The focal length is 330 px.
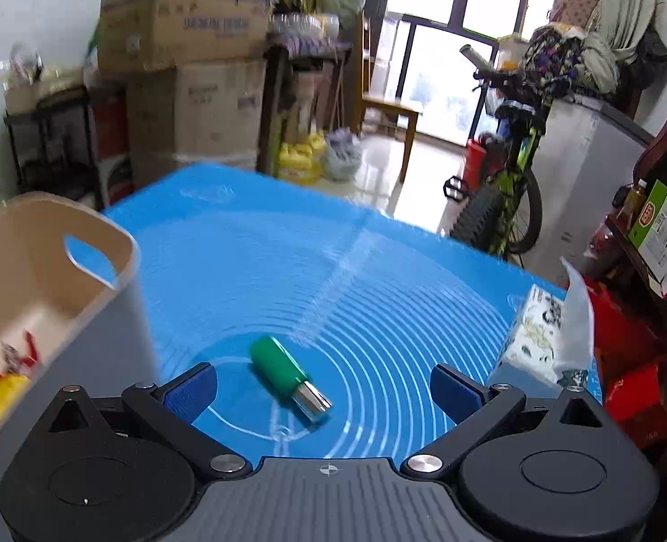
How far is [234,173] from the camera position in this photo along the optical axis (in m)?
0.54

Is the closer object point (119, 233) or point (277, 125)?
point (119, 233)

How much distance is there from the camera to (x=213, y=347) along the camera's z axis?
0.26 m

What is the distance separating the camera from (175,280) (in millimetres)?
317

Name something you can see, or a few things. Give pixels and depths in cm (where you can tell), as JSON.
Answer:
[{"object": "blue mat", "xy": [263, 253], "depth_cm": 37.5}, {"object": "bin", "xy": [39, 239]}, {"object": "tissue pack", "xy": [536, 333], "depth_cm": 25.6}, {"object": "bicycle", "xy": [505, 186]}]

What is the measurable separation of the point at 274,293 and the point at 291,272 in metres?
0.04

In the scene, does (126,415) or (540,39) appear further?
(540,39)

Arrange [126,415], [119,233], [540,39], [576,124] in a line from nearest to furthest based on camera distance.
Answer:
[126,415]
[119,233]
[576,124]
[540,39]

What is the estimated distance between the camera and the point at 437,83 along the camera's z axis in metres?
2.49

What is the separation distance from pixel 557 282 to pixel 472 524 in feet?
4.79

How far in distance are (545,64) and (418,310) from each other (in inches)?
72.77

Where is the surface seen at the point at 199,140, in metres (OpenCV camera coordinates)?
(-0.382, -0.380, 0.856)

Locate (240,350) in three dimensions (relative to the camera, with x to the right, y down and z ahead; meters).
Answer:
(-0.077, 0.065, 0.266)

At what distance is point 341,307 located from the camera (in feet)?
1.06

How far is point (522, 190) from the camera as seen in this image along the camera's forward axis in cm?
78.7

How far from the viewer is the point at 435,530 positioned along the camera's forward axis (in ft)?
0.12

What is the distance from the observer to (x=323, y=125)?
175.1 centimetres

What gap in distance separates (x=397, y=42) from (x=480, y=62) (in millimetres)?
1827
